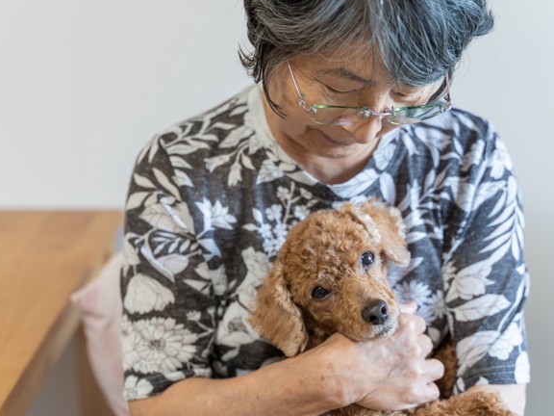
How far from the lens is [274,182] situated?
3.71ft

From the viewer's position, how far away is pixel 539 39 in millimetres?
1522

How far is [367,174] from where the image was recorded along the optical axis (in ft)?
3.71

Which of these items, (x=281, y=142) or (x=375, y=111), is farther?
(x=281, y=142)

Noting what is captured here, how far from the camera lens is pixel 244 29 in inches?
62.1

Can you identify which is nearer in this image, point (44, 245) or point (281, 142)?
point (281, 142)

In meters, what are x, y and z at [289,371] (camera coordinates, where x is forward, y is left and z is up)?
(1.05, -0.02, -0.23)

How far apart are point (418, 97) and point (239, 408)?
50 centimetres

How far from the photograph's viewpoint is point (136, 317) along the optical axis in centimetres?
113

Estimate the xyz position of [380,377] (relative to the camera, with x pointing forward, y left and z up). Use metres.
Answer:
(1.03, -0.14, -0.23)

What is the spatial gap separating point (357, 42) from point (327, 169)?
0.29 metres

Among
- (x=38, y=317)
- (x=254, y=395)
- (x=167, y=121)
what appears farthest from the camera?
(x=167, y=121)

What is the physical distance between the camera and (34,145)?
1.73 m

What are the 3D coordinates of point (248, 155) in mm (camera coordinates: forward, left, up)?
(1141, 43, 79)

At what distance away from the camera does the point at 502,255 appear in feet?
3.75

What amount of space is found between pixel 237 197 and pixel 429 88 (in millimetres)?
327

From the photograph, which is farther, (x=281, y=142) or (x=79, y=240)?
(x=79, y=240)

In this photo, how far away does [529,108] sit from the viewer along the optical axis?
158cm

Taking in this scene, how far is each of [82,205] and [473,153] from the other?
3.27ft

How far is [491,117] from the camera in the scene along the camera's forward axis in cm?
159

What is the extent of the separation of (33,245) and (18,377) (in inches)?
20.3

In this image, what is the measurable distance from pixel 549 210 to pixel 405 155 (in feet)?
2.04

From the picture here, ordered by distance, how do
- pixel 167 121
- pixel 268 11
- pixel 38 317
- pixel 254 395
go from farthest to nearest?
pixel 167 121 > pixel 38 317 > pixel 254 395 > pixel 268 11
